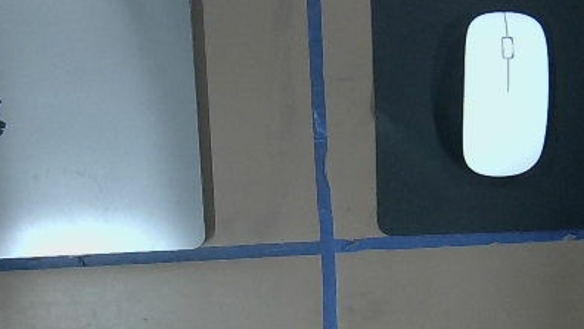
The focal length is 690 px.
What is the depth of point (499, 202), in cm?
50.3
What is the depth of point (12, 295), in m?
0.511
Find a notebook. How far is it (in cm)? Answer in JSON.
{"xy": [19, 106], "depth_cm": 49.0}
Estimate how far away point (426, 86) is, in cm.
49.4
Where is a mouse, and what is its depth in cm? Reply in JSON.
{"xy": [505, 43], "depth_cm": 46.9}
